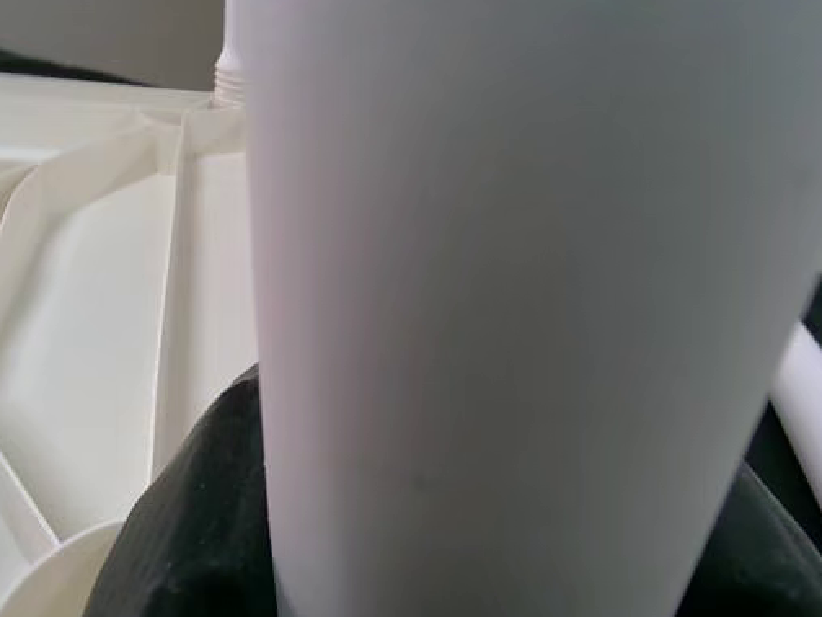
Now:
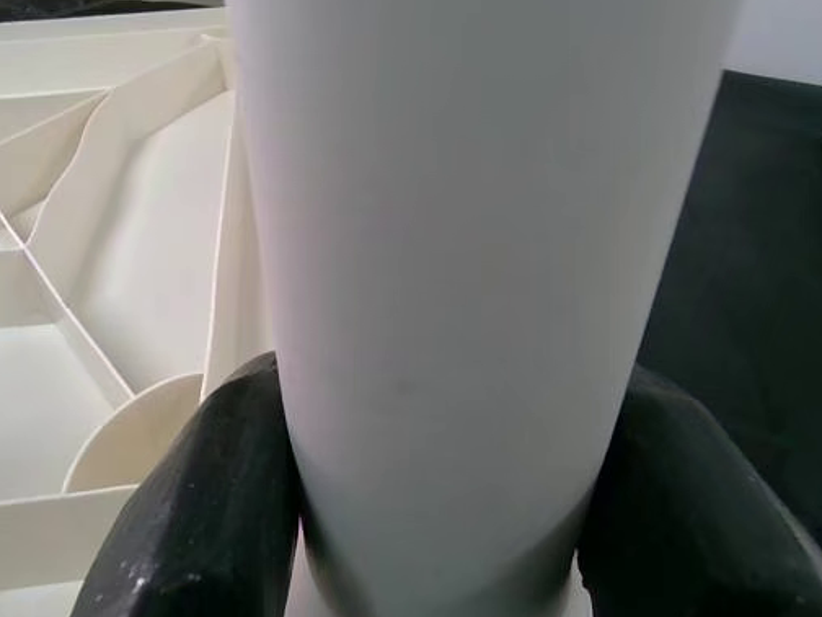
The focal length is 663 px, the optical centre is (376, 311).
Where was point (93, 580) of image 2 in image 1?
on the gripper
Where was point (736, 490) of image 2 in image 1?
on the gripper
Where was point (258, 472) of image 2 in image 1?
on the gripper
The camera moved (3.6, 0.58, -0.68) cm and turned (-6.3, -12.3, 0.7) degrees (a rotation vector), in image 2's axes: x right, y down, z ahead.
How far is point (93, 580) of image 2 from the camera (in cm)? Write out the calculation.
In image 1: it moves with the camera, so can't triangulate
Depth by eye: about 6.0 cm
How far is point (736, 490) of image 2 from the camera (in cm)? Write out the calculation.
In image 1: it moves with the camera, so can't triangulate
Depth by eye: about 6.0 cm
